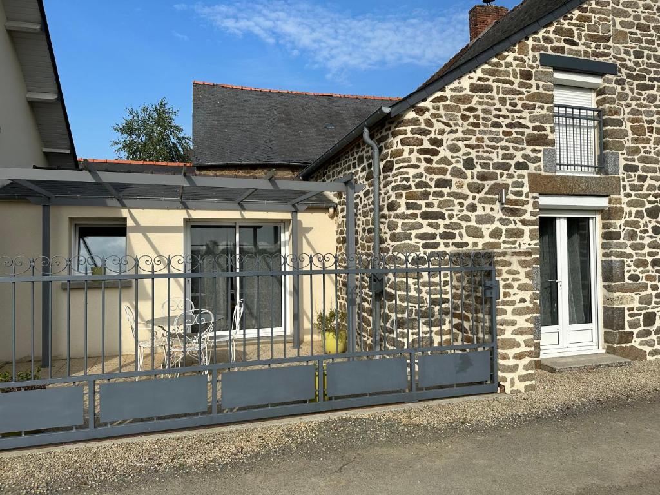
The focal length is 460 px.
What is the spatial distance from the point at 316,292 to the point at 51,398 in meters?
4.82

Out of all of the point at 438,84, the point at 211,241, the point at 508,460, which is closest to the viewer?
the point at 508,460

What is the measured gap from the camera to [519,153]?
6.51 metres

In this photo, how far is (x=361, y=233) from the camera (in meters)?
7.20

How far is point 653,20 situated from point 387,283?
19.7 ft

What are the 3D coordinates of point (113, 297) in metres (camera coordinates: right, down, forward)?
(-3.50, 0.81, 7.40)

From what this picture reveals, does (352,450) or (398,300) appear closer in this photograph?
(352,450)

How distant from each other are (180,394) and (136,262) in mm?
1216

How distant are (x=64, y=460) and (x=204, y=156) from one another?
867 cm

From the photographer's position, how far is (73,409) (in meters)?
3.75

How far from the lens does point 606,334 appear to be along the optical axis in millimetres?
6859

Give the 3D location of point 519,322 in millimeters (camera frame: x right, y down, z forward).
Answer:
(2070, 822, 5012)

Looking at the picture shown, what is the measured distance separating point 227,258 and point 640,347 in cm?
670

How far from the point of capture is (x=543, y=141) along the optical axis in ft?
21.7

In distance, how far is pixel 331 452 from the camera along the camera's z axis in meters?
3.70

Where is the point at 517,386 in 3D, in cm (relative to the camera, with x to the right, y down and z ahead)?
(209, 154, 509)

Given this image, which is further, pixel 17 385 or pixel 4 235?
pixel 4 235

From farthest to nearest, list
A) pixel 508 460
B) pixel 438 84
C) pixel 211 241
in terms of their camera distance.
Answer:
pixel 211 241
pixel 438 84
pixel 508 460

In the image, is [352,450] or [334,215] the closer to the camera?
[352,450]

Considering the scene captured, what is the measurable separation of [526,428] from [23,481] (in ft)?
13.4

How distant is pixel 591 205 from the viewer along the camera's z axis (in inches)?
264

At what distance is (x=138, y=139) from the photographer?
29578 millimetres

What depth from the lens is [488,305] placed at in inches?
205
